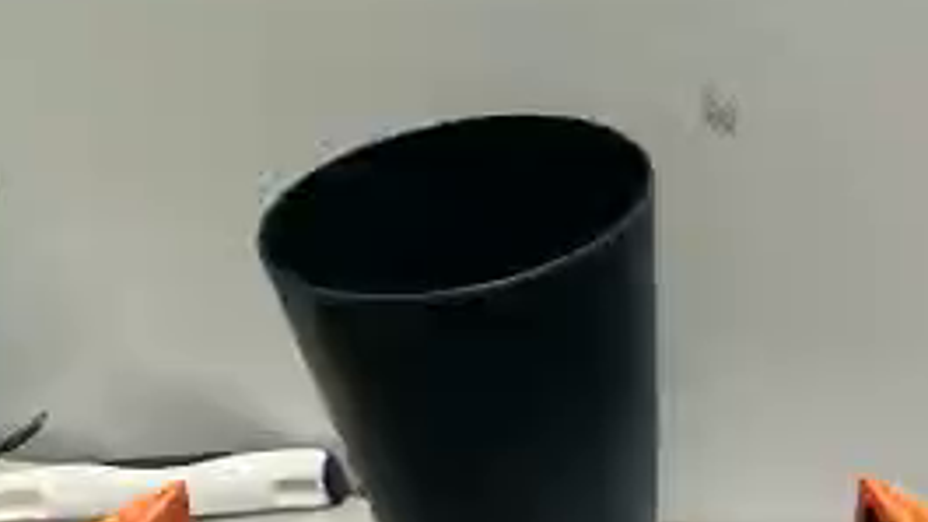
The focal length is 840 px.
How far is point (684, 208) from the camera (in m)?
0.244
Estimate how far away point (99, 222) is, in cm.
31.4
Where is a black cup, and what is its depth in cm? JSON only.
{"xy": [534, 478], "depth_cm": 18.4}
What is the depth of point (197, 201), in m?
0.295
